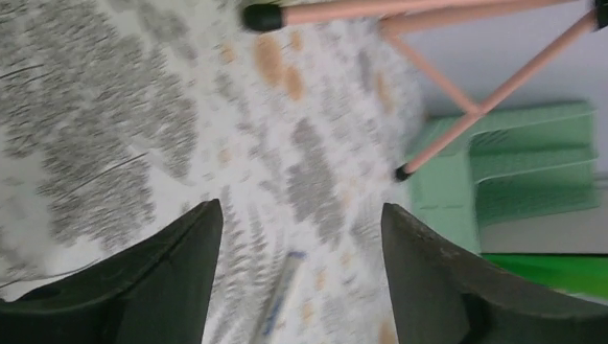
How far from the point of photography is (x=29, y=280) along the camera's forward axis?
0.544 ft

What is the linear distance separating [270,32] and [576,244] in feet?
1.851

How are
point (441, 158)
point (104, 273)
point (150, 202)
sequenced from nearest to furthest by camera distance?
point (104, 273), point (150, 202), point (441, 158)

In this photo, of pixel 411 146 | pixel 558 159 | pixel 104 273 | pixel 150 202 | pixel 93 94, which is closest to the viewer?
pixel 104 273

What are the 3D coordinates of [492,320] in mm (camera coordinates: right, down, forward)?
(25, 20, 61)

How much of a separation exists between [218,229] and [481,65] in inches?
28.44

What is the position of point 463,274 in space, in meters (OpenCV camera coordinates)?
(0.030, 0.019, 0.086)

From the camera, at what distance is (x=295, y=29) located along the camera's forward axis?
374mm

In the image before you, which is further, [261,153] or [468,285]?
[261,153]

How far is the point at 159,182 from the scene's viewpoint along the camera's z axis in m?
0.227

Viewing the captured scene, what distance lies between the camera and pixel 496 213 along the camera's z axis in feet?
2.548

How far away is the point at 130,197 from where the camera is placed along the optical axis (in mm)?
210

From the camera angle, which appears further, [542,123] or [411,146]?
[542,123]

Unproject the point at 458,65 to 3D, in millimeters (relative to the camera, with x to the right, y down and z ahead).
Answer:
(266, -184, 766)

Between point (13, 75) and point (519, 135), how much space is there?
823 millimetres

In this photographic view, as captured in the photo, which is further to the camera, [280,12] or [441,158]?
[441,158]

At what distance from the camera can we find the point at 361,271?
0.483 meters

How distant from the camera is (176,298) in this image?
96mm

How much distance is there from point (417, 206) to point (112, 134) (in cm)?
55.6

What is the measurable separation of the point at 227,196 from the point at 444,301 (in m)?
0.210

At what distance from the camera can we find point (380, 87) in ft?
1.956

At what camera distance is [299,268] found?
0.355 m

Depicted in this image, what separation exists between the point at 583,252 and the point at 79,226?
66.2 centimetres
